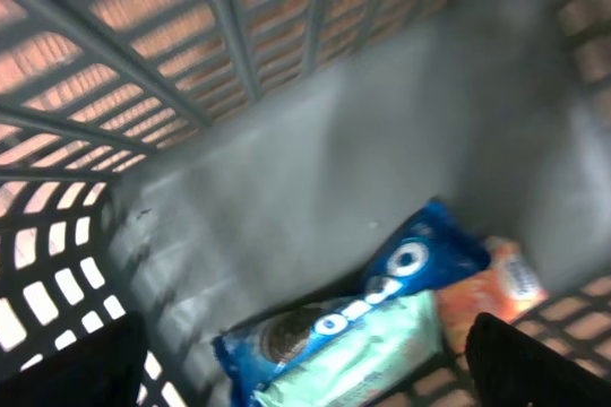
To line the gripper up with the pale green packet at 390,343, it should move 5.5 centimeters to the right and 10.9 centimeters down.
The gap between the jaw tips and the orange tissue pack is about 20.8 centimeters.
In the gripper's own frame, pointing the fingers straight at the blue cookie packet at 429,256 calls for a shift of 8.0 centimeters to the right and 6.1 centimeters down.
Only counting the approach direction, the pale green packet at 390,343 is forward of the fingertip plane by 9.9 centimeters.
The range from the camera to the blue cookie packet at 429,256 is 23.5 centimeters.
